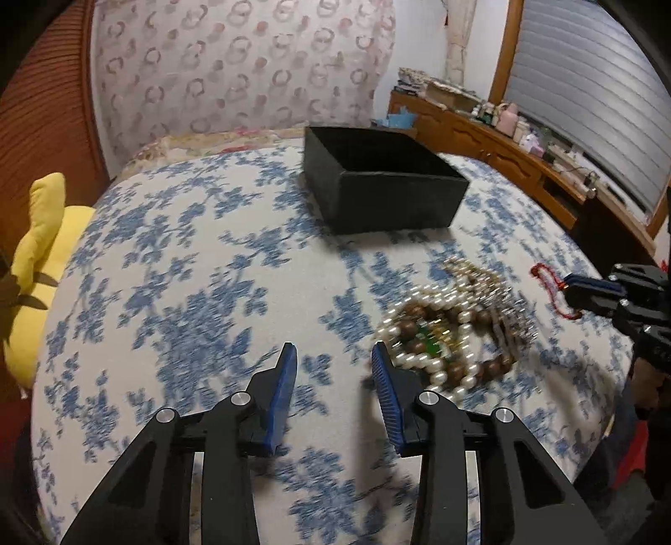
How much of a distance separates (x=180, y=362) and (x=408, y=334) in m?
0.133

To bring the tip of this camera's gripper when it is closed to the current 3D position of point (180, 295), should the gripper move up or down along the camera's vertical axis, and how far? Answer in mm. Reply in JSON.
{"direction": "up", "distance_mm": 28}

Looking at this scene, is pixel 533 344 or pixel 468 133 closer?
pixel 533 344

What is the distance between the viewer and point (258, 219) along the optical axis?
213mm

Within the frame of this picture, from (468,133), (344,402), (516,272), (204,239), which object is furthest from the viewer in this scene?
(468,133)

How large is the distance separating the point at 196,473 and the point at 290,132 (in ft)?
4.639

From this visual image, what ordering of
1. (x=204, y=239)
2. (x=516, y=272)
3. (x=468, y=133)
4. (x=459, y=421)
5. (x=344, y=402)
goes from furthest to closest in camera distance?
(x=468, y=133)
(x=516, y=272)
(x=204, y=239)
(x=344, y=402)
(x=459, y=421)

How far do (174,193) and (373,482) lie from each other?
0.310 m

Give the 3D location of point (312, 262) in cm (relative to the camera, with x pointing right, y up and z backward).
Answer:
(-1.6, 1.7, -18.6)

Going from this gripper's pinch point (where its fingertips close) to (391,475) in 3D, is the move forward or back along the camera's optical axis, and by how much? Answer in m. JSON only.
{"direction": "back", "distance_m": 0.031}

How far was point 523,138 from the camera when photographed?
3.411ft

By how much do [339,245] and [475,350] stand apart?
0.422 ft

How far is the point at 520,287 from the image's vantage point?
0.201 metres

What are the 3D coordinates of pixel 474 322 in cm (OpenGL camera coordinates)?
(10.0, -2.7, -16.6)

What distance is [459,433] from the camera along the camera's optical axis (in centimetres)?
5.9

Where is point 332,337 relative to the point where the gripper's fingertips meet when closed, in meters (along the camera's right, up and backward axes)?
(-0.001, 0.004, -0.018)

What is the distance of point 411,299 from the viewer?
15.8 cm

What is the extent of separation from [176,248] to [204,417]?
158 millimetres

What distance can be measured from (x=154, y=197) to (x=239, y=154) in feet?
0.440

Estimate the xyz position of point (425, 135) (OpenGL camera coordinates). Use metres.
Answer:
(0.673, 1.121, -1.617)

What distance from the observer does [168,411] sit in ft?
0.211

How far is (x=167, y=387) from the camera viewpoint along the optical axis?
0.369 ft

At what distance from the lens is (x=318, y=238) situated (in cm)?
20.4

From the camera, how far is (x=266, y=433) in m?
0.067

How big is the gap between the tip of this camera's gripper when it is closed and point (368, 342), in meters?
0.027

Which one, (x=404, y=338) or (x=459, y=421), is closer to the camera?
(x=459, y=421)
